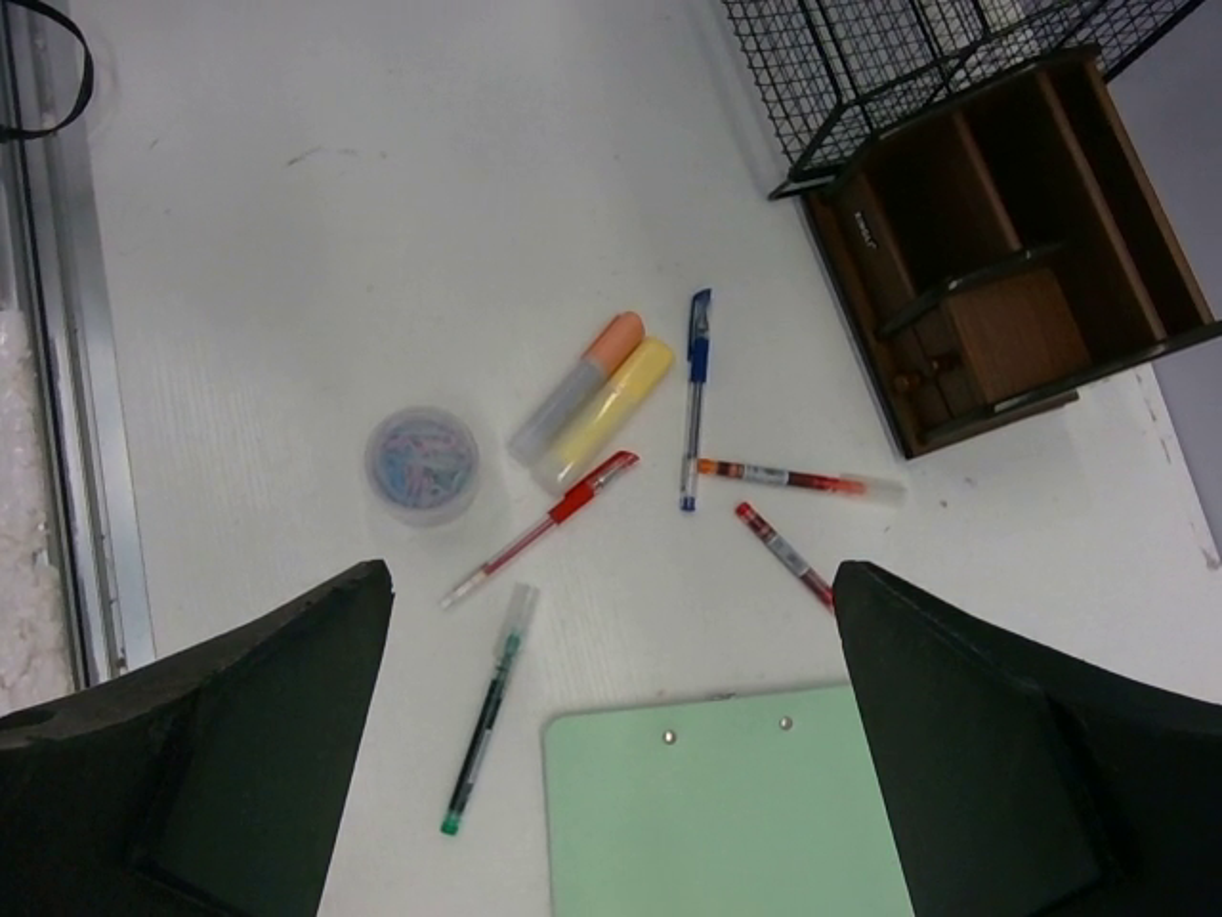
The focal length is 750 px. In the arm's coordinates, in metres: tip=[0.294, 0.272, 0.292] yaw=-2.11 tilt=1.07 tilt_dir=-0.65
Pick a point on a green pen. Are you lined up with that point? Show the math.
Green pen: at (524, 600)
Going straight down, the gripper lands at: (516, 614)
Offset right in the image ≈ 0.005 m
Offset up in the image ≈ 0.008 m
Image right, in the arm's axes = (cos(yaw), sin(yaw)) = (cos(-2.11), sin(-2.11)) = (-0.513, -0.858)
Image up, in the arm's axes = (-sin(yaw), cos(yaw)) = (0.858, -0.513)
Move = offset right · image right + offset up · image up = 0.005 · (-0.513, -0.858) + 0.008 · (0.858, -0.513) = (0.004, -0.008) m
New position = tip + move = (0.294, 0.272) + (0.004, -0.008) = (0.298, 0.264) m
Distance to move = √(0.004² + (-0.008)²) = 0.009 m
Lined up (within 0.02 m)? 0.009 < 0.02, so yes
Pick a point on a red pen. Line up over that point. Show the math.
Red pen: at (587, 488)
Going straight down, the gripper lands at: (516, 614)
Offset right in the image ≈ 0.041 m
Offset up in the image ≈ 0.074 m
Image right, in the arm's axes = (cos(yaw), sin(yaw)) = (cos(-2.11), sin(-2.11)) = (-0.513, -0.858)
Image up, in the arm's axes = (-sin(yaw), cos(yaw)) = (0.858, -0.513)
Move = offset right · image right + offset up · image up = 0.041 · (-0.513, -0.858) + 0.074 · (0.858, -0.513) = (0.042, -0.073) m
New position = tip + move = (0.294, 0.272) + (0.042, -0.073) = (0.336, 0.199) m
Distance to move = √(0.042² + (-0.073)²) = 0.084 m
Lined up before moving (within 0.02 m)? 0.084 ≥ 0.02, so no
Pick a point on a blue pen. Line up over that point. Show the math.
Blue pen: at (697, 323)
Going straight down, the gripper lands at: (516, 614)
Offset right in the image ≈ 0.114 m
Offset up in the image ≈ 0.186 m
Image right, in the arm's axes = (cos(yaw), sin(yaw)) = (cos(-2.11), sin(-2.11)) = (-0.513, -0.858)
Image up, in the arm's axes = (-sin(yaw), cos(yaw)) = (0.858, -0.513)
Move = offset right · image right + offset up · image up = 0.114 · (-0.513, -0.858) + 0.186 · (0.858, -0.513) = (0.101, -0.193) m
New position = tip + move = (0.294, 0.272) + (0.101, -0.193) = (0.395, 0.079) m
Distance to move = √(0.101² + (-0.193)²) = 0.218 m
Lined up before moving (within 0.02 m)? 0.218 ≥ 0.02, so no
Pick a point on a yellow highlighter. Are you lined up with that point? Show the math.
Yellow highlighter: at (642, 371)
Going straight down, the gripper lands at: (516, 614)
Offset right in the image ≈ 0.074 m
Offset up in the image ≈ 0.147 m
Image right, in the arm's axes = (cos(yaw), sin(yaw)) = (cos(-2.11), sin(-2.11)) = (-0.513, -0.858)
Image up, in the arm's axes = (-sin(yaw), cos(yaw)) = (0.858, -0.513)
Move = offset right · image right + offset up · image up = 0.074 · (-0.513, -0.858) + 0.147 · (0.858, -0.513) = (0.088, -0.139) m
New position = tip + move = (0.294, 0.272) + (0.088, -0.139) = (0.382, 0.133) m
Distance to move = √(0.088² + (-0.139)²) = 0.165 m
Lined up (within 0.02 m)? 0.165 ≥ 0.02, so no
